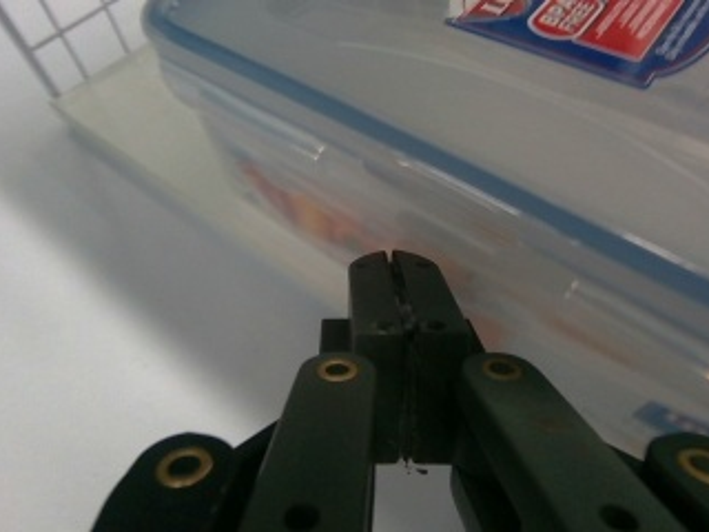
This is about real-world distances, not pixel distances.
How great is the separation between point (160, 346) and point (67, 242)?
0.065 metres

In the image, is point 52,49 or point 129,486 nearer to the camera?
point 129,486

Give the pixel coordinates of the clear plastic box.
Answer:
(570, 187)

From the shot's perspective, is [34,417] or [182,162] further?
[182,162]

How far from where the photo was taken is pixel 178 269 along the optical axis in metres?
0.178

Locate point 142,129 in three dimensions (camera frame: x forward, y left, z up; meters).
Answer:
(0.214, 0.095, 0.061)

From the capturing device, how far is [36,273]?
181 millimetres

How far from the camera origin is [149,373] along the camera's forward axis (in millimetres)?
156

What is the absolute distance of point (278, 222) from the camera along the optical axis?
18.3 cm

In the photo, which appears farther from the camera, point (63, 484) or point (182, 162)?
point (182, 162)

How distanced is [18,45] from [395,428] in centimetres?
28.3

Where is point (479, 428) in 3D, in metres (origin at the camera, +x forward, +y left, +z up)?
(0.065, -0.017, -0.022)

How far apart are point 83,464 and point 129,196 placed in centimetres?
10.6

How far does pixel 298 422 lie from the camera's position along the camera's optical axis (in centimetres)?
6.1

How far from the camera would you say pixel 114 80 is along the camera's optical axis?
0.781ft

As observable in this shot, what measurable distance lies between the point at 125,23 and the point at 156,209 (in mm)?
143

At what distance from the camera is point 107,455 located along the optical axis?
14.3 cm

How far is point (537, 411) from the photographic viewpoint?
62mm
